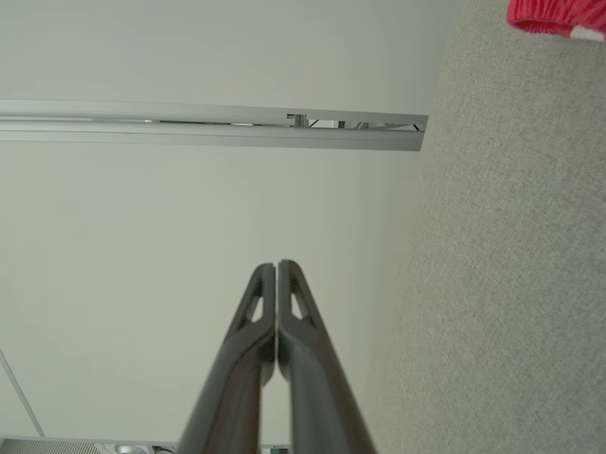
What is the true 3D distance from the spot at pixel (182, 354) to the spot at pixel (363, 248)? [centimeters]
Around 52 cm.
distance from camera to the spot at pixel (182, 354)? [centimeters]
It's about 89 cm away.
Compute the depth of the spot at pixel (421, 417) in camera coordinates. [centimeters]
32 cm, roughly.
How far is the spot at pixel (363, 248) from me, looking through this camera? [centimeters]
It's 79 cm away.
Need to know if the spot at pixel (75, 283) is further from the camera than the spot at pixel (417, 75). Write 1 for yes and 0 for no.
1
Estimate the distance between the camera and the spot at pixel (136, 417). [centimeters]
Its depth is about 98 cm.
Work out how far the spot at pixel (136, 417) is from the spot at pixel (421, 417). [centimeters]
~94 cm
